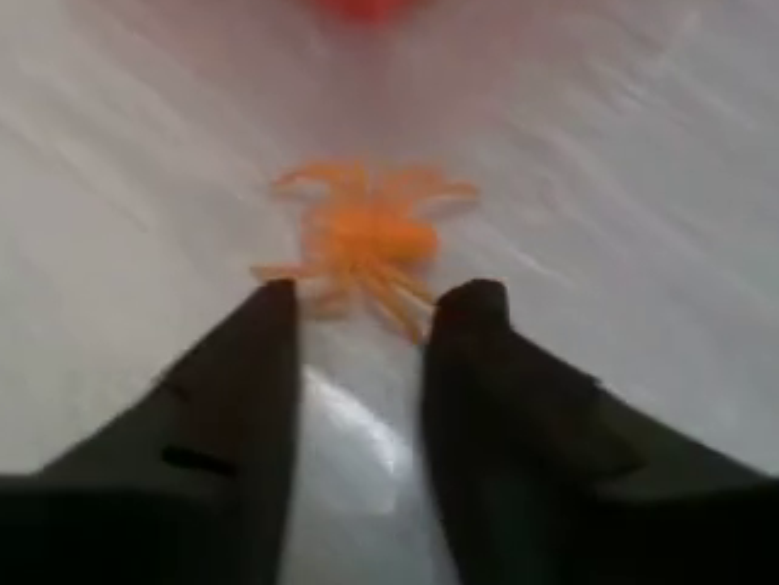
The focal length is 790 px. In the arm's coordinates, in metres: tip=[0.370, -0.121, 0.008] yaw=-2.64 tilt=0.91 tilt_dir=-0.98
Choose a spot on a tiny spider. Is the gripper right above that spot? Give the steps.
Tiny spider: at (365, 246)
Spot straight below the gripper: (367, 322)
Error right in the image ≈ 0.000 m
Error up in the image ≈ 0.011 m
Image right, in the arm's axes = (cos(yaw), sin(yaw)) = (cos(-2.64), sin(-2.64)) = (-0.877, -0.481)
Image up, in the arm's axes = (-sin(yaw), cos(yaw)) = (0.481, -0.877)
Move = error right · image right + error up · image up = 0.000 · (-0.877, -0.481) + 0.011 · (0.481, -0.877) = (0.005, -0.010) m
Target = tip + move = (0.370, -0.121) + (0.005, -0.010) = (0.375, -0.131) m
Distance to move = √(0.005² + (-0.010)²) = 0.011 m
Lined up (within 0.02 m)? 0.011 < 0.02, so yes
